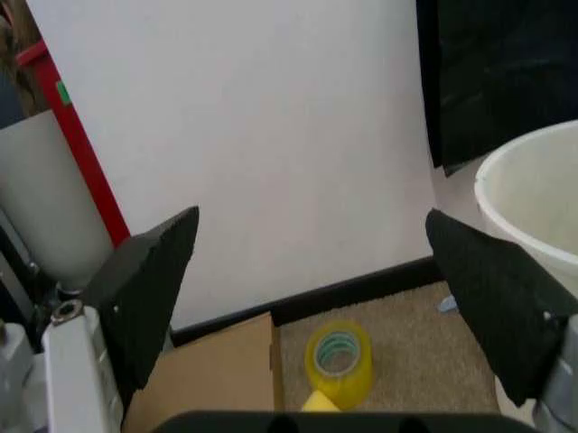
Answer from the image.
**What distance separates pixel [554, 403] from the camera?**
Measured from the camera, pixel [554, 403] is 6.9 centimetres away.

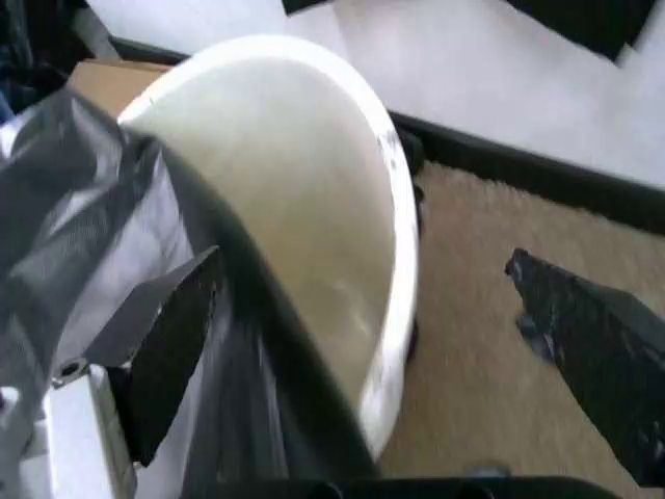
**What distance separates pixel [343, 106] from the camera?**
Measured from the camera, pixel [343, 106] is 21.6 centimetres away.

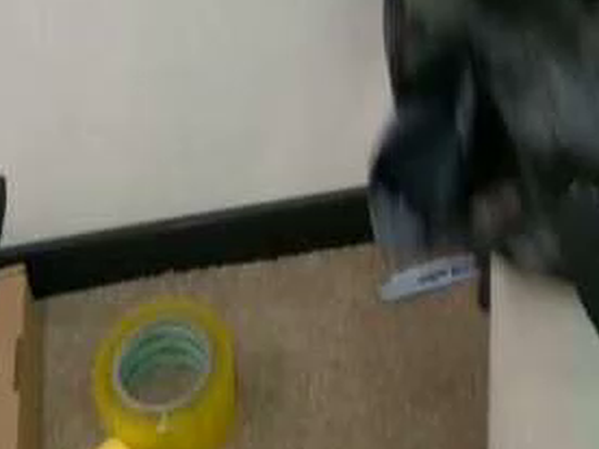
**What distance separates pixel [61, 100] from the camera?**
Measured from the camera, pixel [61, 100] is 62.3 centimetres away.

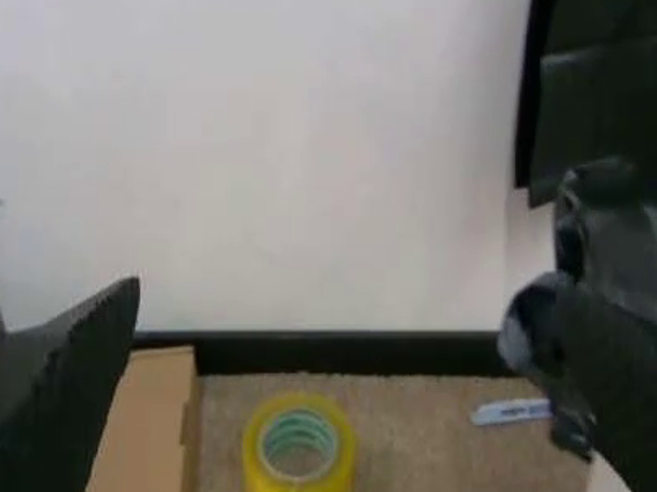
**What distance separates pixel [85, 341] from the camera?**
Measured from the camera, pixel [85, 341] is 9.7 centimetres away.

